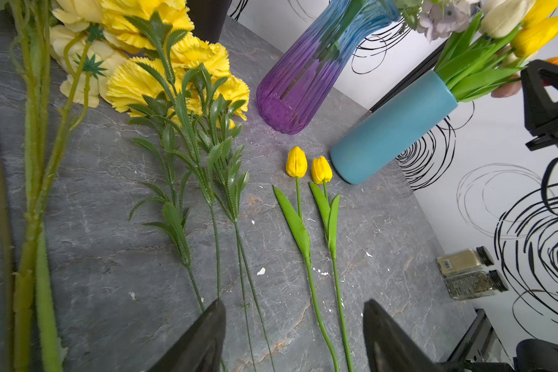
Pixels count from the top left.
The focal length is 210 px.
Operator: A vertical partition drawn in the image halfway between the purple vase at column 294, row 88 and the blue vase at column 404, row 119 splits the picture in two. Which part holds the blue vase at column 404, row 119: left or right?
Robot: right
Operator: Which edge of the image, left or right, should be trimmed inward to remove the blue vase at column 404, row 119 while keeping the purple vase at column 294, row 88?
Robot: right
